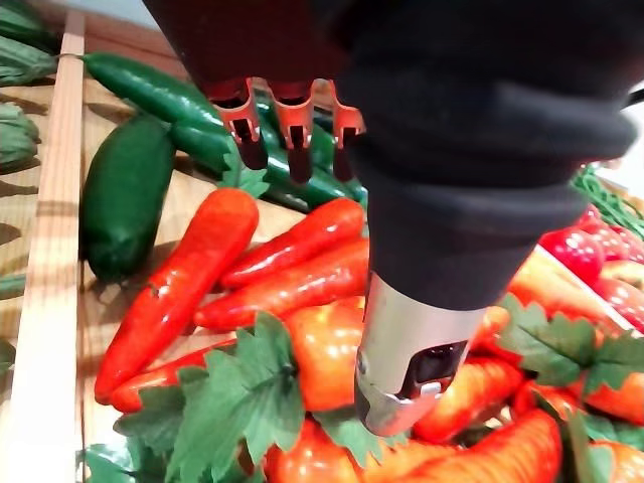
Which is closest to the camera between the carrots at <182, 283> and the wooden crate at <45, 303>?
The wooden crate

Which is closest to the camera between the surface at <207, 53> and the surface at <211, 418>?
The surface at <207, 53>

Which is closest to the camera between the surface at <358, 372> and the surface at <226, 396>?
The surface at <358, 372>

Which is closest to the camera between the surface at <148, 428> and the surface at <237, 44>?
The surface at <237, 44>

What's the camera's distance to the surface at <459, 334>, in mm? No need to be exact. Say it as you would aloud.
Seventy millimetres

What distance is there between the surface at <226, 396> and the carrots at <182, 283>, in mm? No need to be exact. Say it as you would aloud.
Eighty-five millimetres

